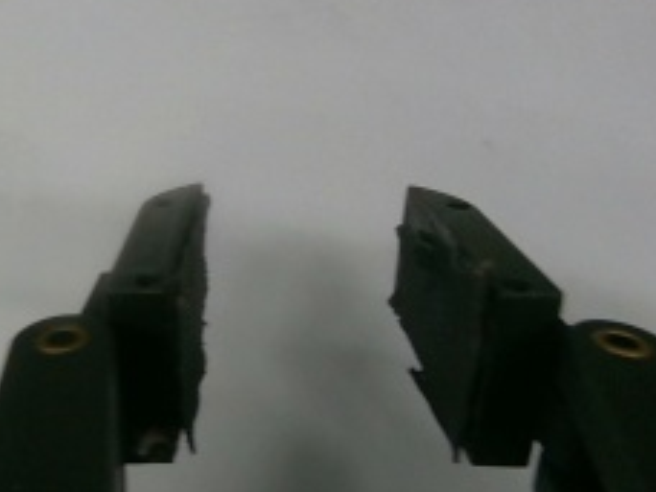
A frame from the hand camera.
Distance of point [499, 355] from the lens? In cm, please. around 7.9cm
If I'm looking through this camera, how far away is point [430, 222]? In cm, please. around 9.5cm
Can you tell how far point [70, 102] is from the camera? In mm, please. around 178mm
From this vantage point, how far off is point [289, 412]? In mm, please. around 142mm
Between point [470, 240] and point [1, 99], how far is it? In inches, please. around 6.1in
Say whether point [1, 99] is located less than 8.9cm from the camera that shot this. no
